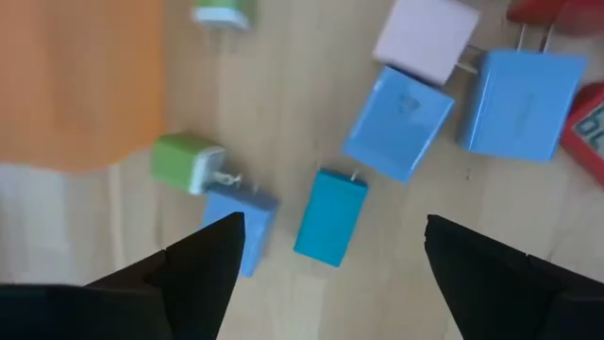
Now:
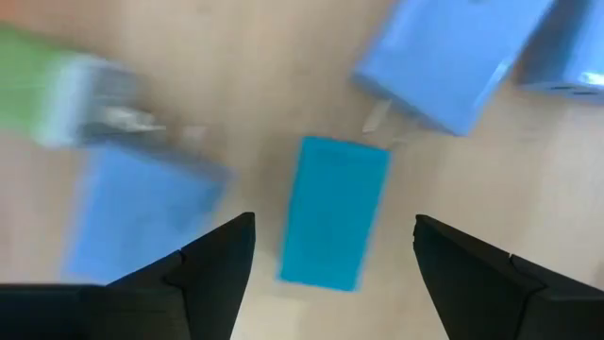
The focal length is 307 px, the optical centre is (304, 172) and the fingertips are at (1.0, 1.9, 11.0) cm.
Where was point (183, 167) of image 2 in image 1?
[252, 202]
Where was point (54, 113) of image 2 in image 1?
[193, 178]
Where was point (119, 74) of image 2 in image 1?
[221, 153]
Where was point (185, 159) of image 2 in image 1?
[252, 196]
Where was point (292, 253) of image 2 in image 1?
[304, 238]
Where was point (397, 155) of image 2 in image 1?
[373, 189]
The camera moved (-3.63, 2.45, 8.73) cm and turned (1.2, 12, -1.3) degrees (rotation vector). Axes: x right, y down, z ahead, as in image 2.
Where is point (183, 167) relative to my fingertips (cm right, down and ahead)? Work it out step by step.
Match in image 1: (252, 202)
Lens distortion: small
Corrected for the turn = (252, 202) rotated by (-1.2, -12, 1.3) degrees = (181, 209)
Shift in y = 209 - 167 = 42 px
Pixels from centre = 209 - 172 = 37 px
Depth = (focal length * move down - pixels from centre * move ahead) / shift = (307 * 2.45 - 37 * 8.73) / 42 = (752.15 - 323.01) / 42 = 429.14 / 42 = 10.2 cm
Right of the camera = (x - centre x) * depth / focal length = (183 - 304) * 10.2 / 307 = -4.0 cm
Down from the camera = (y - centre y) * depth / focal length = (167 - 172) * 10.2 / 307 = -0.2 cm
Offset = (right, down, depth) - fingertips = (-4.0, -0.2, 10.2) - (1.0, 1.9, 11.0) = (-5.0, -2.1, -0.8) cm
Between the fingers? no
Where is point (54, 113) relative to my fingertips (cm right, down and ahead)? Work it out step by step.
Match in image 1: (193, 178)
Lens distortion: small
Corrected for the turn = (193, 178) rotated by (-1.2, -12, 1.3) degrees = (113, 182)
Shift in y = 182 - 113 = 69 px
Pixels from centre = 182 - 172 = 10 px
Depth = (focal length * move down - pixels from centre * move ahead) / shift = (307 * 2.45 - 10 * 8.73) / 69 = (752.15 - 87.3) / 69 = 664.85 / 69 = 9.6 cm
Right of the camera: about -8.0 cm
Down from the camera: about -1.9 cm
Offset = (right, down, depth) - fingertips = (-8.0, -1.9, 9.6) - (1.0, 1.9, 11.0) = (-9.0, -3.8, -1.4) cm
Between the fingers? no
